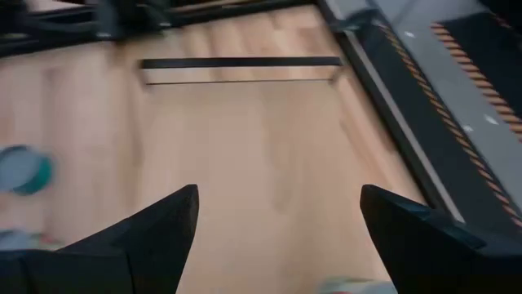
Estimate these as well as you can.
Operator: How far left/right must the TCP travel to sit in line with the teal can at (26,164)?
Options: right 32.4 cm | left 32.4 cm
Robot: left 32.4 cm
Operator: How much more forward travel do the fingers need to be level with the teal can at (26,164)?
Options: 22.6 cm | 4.8 cm | 10.5 cm
Robot: 22.6 cm
